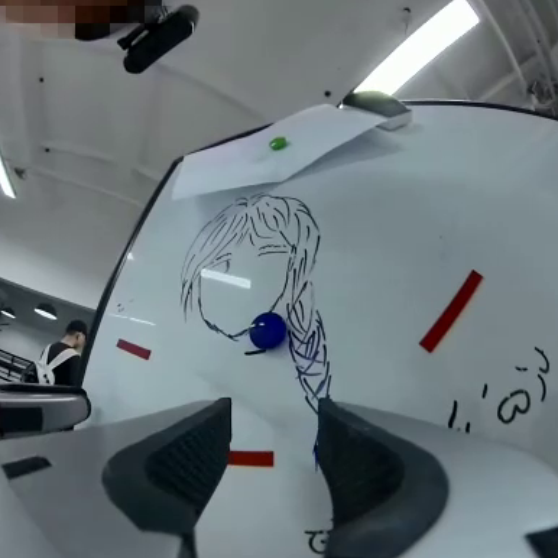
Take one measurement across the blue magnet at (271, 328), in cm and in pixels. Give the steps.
Real size ≈ 2.6 cm
Edges: (254, 341), (282, 321)
Apparent size = √((282 - 254)² + (341 - 321)²) = 34 px
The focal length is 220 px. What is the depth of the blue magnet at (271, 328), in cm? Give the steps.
Distance from the camera = focal length × real size / apparent size = 220 × 2.6 / 34 = 16.8 cm
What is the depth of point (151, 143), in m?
2.055
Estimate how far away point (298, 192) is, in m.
0.241
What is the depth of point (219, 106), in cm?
176.6
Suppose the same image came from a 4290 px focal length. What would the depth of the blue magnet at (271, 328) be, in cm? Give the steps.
Distance from the camera = focal length × real size / apparent size = 4290 × 2.6 / 34 = 328.1 cm
